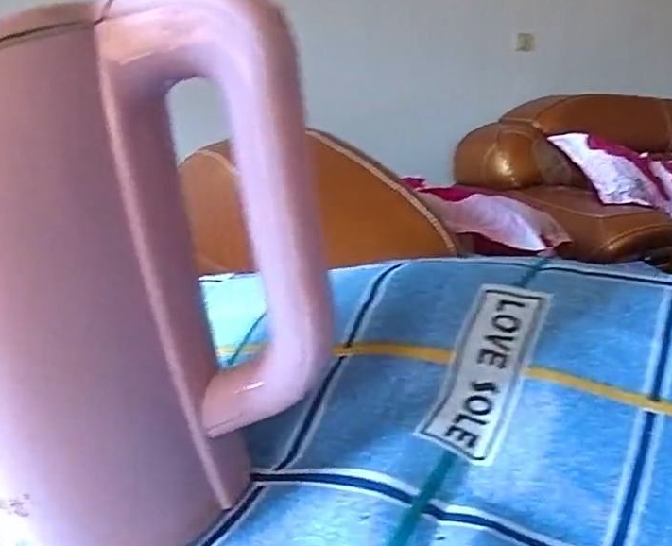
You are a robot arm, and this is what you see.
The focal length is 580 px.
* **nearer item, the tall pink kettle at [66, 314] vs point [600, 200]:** the tall pink kettle at [66, 314]
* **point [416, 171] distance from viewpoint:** 93.9 inches
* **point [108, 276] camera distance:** 7.4 inches
